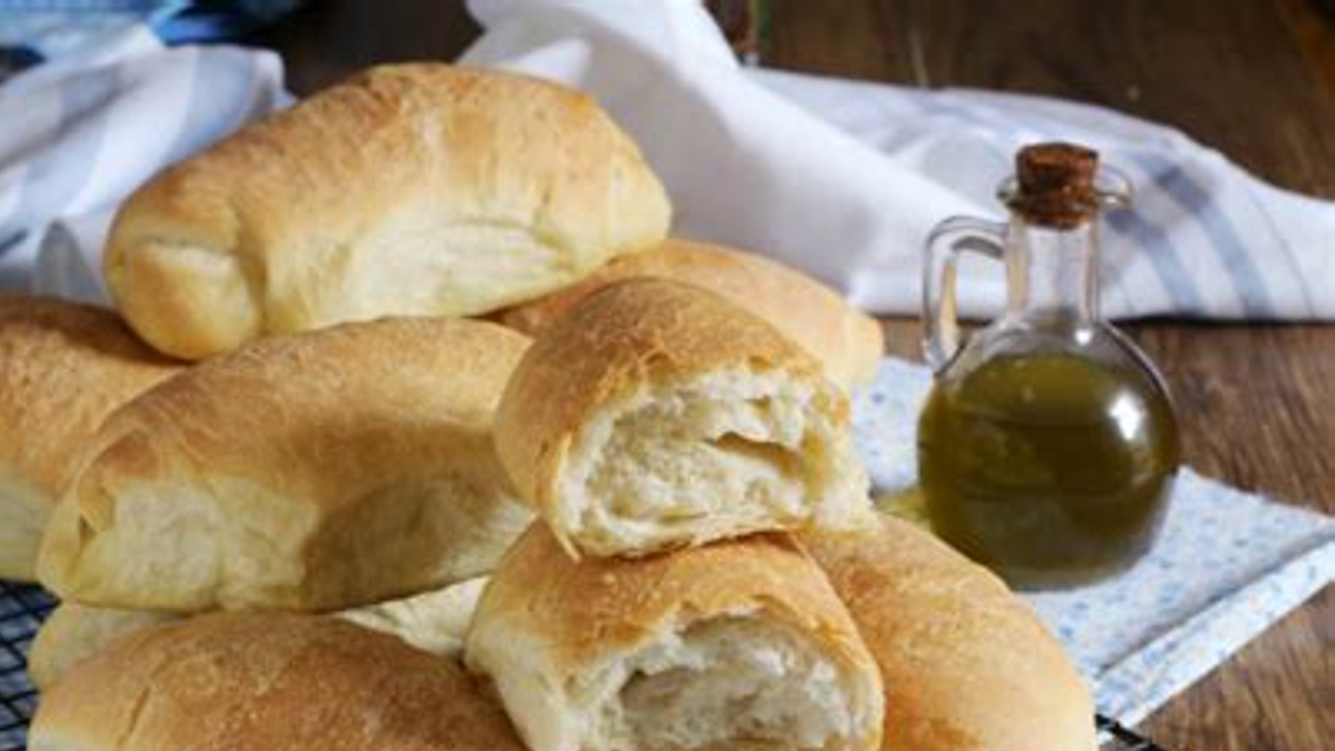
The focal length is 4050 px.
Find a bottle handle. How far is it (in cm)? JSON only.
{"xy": [944, 277], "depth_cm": 119.7}
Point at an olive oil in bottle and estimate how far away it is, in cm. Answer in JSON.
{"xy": [1044, 397], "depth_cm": 115.4}
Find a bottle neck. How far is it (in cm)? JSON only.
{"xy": [1051, 274], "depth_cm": 115.3}
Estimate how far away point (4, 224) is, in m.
1.305
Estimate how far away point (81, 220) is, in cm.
129.8
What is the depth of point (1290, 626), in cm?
116.0
